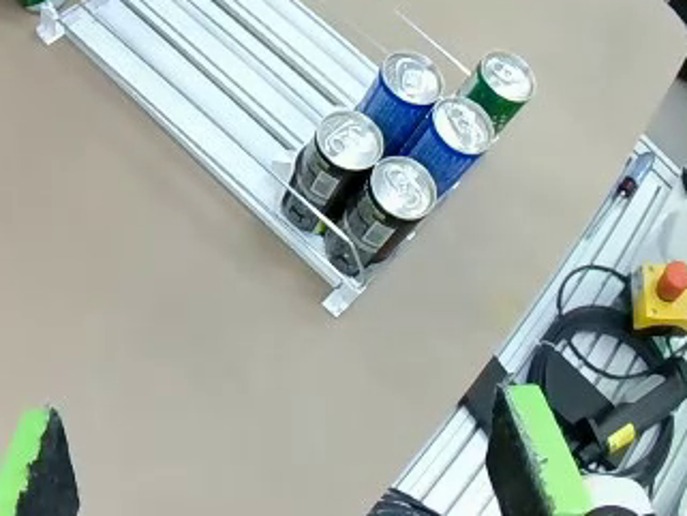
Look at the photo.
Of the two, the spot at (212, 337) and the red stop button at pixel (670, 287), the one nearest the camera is the spot at (212, 337).
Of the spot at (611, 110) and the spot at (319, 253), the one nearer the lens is the spot at (319, 253).
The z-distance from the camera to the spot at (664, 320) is eight hundred seventy-five millimetres.
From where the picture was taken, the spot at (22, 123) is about six hundred twenty millimetres away.
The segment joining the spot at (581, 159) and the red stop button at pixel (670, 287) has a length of one hundred ninety-five millimetres.
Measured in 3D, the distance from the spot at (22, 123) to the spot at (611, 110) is six hundred forty-six millimetres.
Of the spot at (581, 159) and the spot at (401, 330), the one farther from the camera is the spot at (581, 159).
